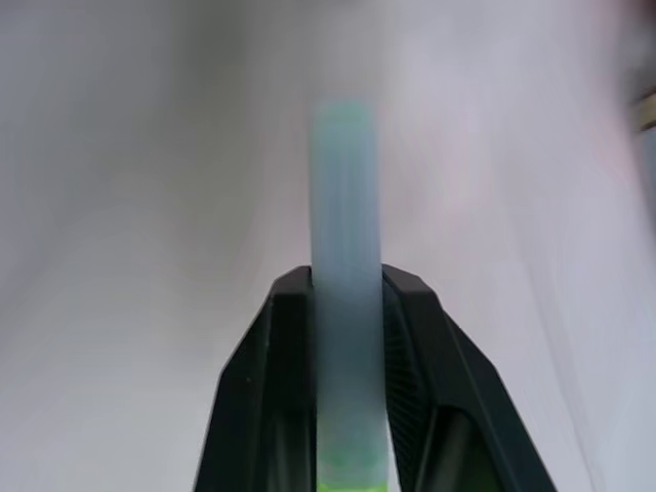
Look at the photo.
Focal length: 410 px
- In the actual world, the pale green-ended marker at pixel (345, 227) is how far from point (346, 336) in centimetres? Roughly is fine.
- 2 cm.
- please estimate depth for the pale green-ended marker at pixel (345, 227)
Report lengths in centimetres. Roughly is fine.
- 8 cm.
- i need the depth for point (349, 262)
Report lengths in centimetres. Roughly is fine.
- 8 cm.
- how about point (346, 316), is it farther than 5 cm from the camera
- Yes.
